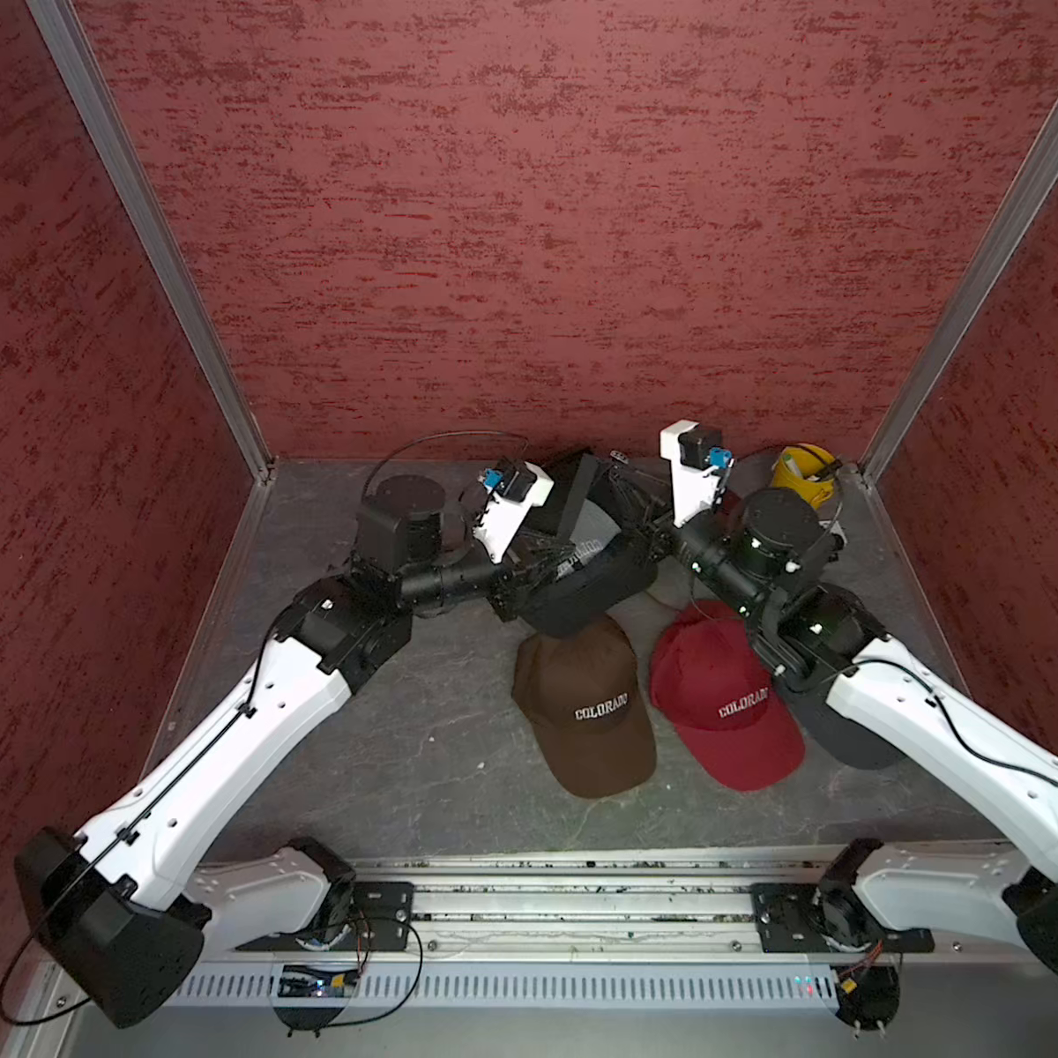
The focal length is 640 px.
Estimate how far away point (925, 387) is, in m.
1.10
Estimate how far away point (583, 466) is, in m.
0.64
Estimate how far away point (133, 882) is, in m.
0.38
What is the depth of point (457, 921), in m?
0.77
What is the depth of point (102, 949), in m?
0.36
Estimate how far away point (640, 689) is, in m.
0.94
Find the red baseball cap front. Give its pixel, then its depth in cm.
(716, 692), 85.6 cm
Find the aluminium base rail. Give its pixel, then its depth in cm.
(562, 906), 77.0 cm
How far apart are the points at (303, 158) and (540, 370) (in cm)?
45.8
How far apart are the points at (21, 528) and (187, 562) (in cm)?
33.6
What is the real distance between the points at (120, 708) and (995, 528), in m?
1.26
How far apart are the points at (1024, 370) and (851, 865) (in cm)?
70.8
